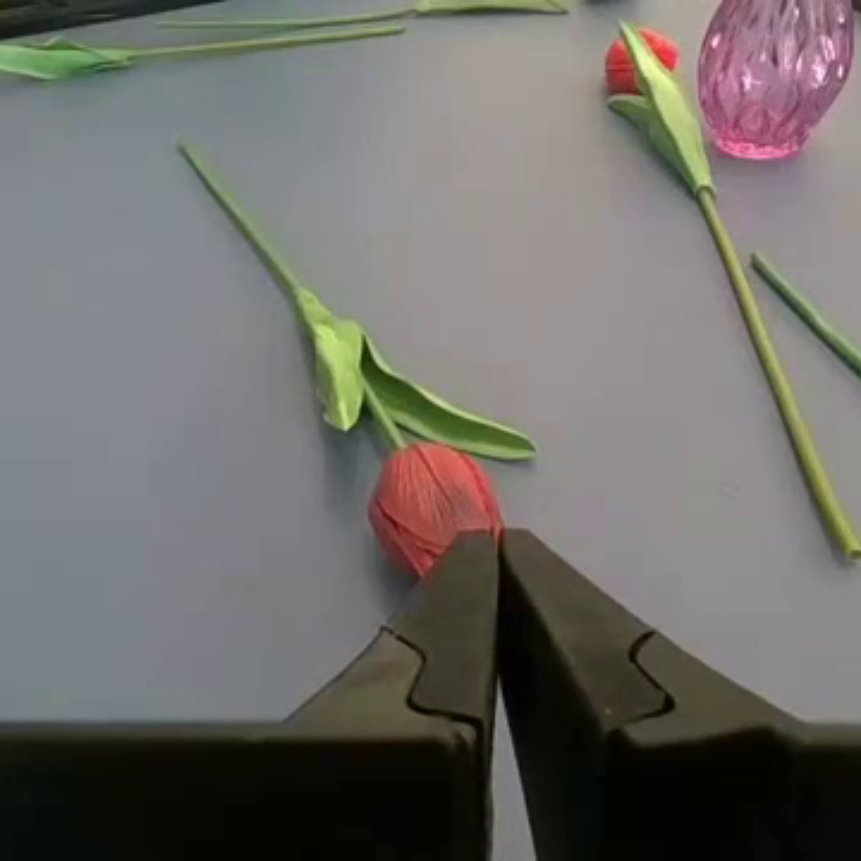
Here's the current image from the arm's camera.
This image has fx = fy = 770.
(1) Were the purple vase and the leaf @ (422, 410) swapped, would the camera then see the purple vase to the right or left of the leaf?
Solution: left
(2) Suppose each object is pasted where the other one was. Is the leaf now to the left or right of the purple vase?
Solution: right
